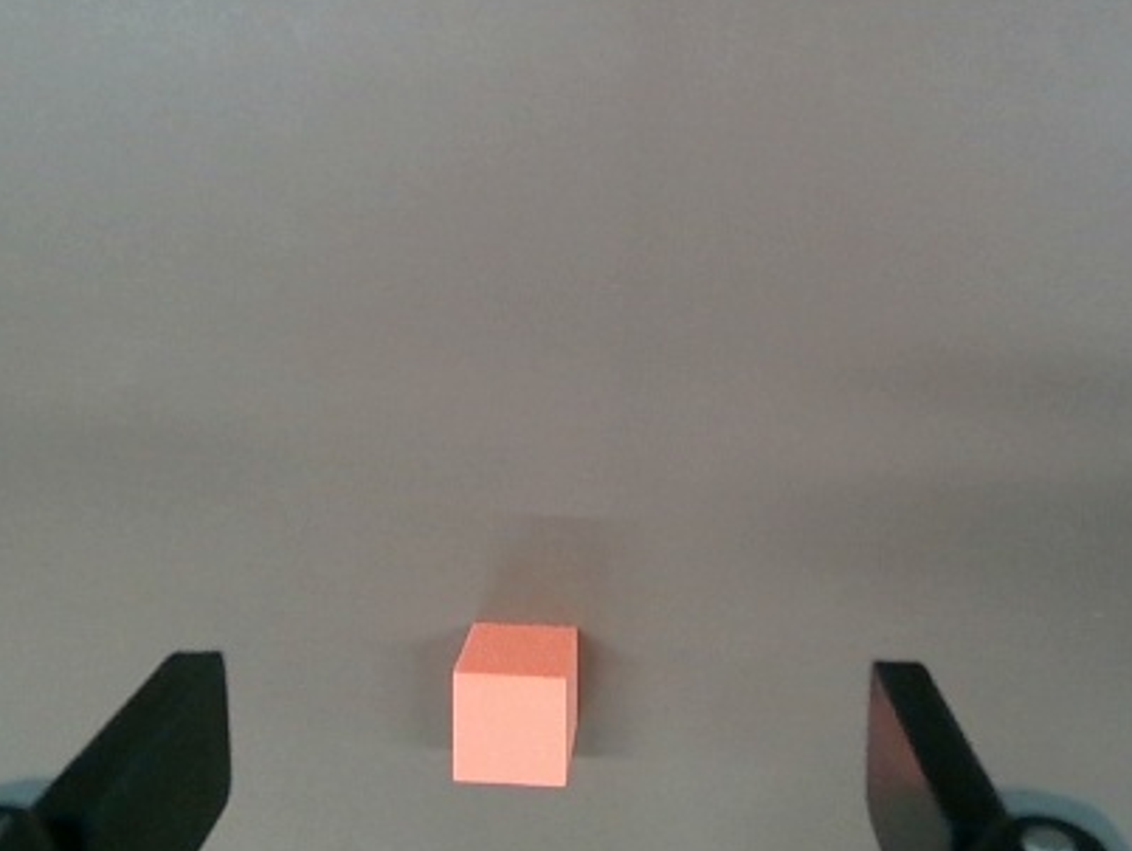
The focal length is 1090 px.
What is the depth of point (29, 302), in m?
0.60
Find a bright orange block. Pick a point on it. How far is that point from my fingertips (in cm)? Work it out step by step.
Where the fingertips would meet: at (557, 680), depth ≈ 16.4 cm
Bright orange block: at (519, 672), depth ≈ 57.3 cm
Ahead = object depth - fingertip depth = 57.3 - 16.4 = 40.9 cm
Right of the fingertips ≈ -4.7 cm
Down from the fingertips ≈ 14.5 cm
Distance = √(ahead² + right² + down²) = √(40.9² + (-4.7)² + 14.5²) = 43.6 cm
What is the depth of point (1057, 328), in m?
0.58
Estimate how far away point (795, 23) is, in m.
0.56
